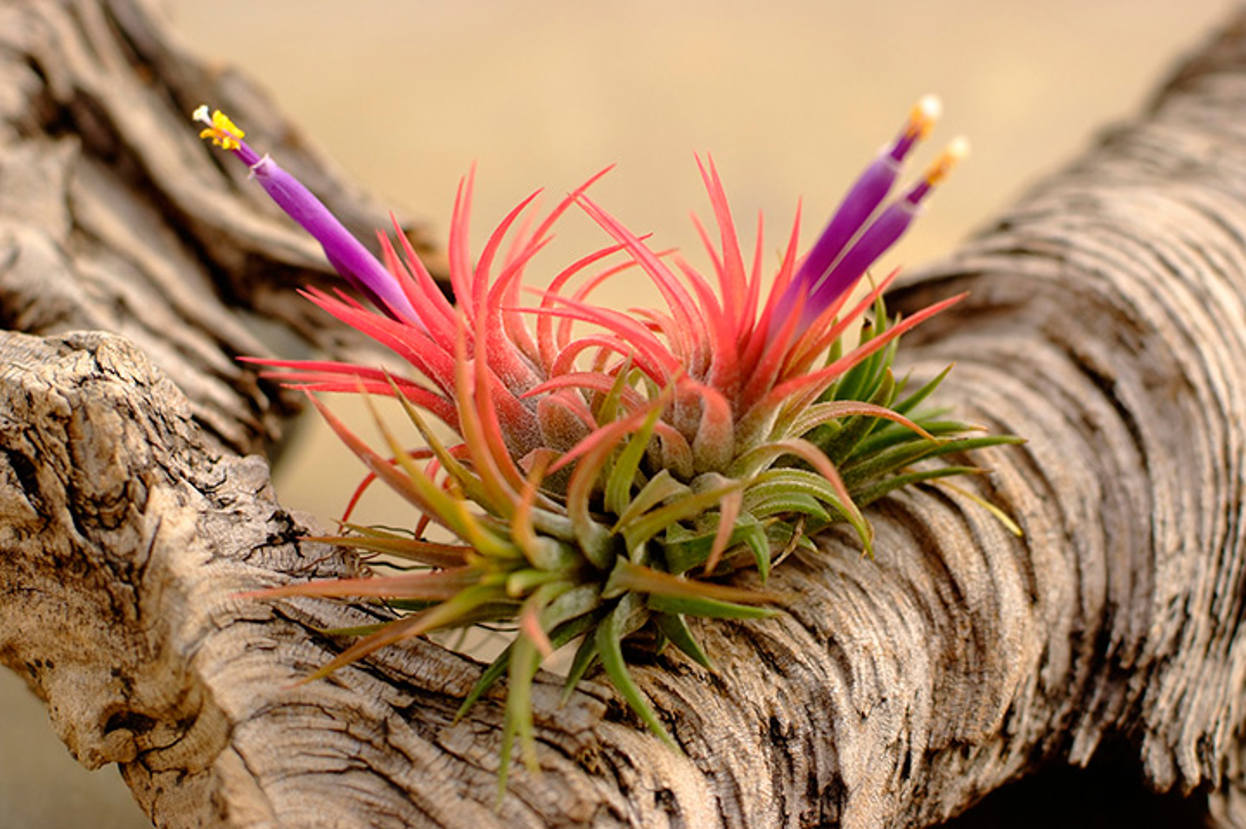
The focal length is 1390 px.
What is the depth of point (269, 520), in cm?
21.2
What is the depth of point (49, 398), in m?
0.199
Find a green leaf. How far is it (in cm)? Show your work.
Position in the image: (912, 456)
Edges: (843, 475), (1020, 438)
Apparent size = √((1020 - 843)² + (475 - 438)²) = 181 px
Physical size ≈ 2.9 cm
Distance from the camera = focal length · physical size / apparent size = 1390 · 2.9 / 181 = 22.3 cm
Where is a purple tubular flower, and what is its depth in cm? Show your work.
Position in the image: (314, 220)
Edges: (199, 108), (421, 327)
Apparent size = √((421 - 199)² + (327 - 108)²) = 312 px
Physical size ≈ 4.7 cm
Distance from the camera = focal length · physical size / apparent size = 1390 · 4.7 / 312 = 20.9 cm
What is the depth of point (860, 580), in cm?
22.3
